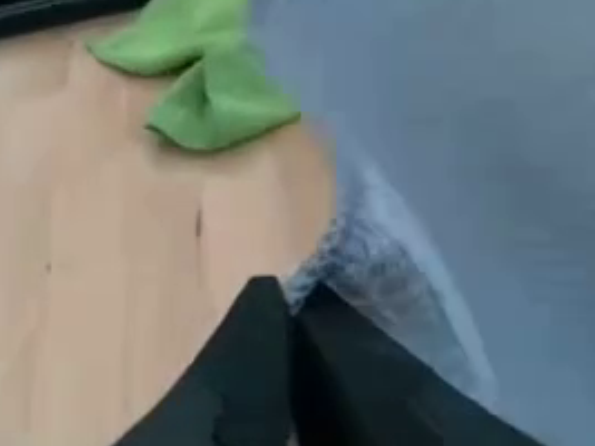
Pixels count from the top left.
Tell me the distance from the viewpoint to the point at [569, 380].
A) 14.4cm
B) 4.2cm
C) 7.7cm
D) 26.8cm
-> A) 14.4cm
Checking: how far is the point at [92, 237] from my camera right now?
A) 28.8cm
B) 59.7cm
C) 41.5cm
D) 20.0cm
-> C) 41.5cm
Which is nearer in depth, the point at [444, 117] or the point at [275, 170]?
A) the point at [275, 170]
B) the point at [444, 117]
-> B) the point at [444, 117]
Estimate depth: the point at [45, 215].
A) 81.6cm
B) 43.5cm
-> B) 43.5cm
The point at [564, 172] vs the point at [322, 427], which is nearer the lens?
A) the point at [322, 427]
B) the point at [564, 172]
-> A) the point at [322, 427]
